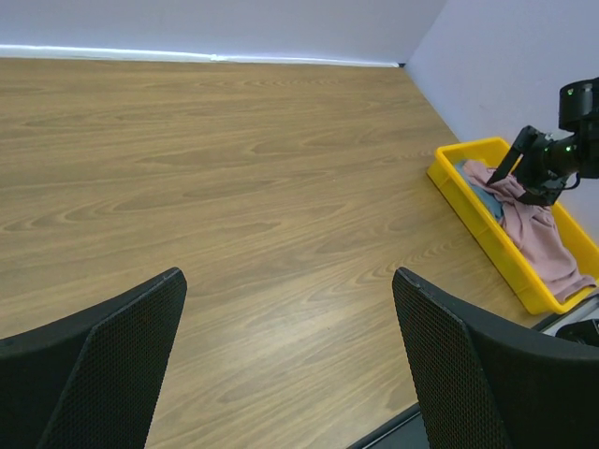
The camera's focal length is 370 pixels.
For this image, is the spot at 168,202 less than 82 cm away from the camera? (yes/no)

yes

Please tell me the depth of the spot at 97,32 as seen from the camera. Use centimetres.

62.1 cm

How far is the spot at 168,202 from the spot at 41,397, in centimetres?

48.4 cm

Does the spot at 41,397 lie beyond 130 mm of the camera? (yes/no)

no

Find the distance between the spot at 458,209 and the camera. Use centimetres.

73.3 cm

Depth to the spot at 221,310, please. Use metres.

0.469 m

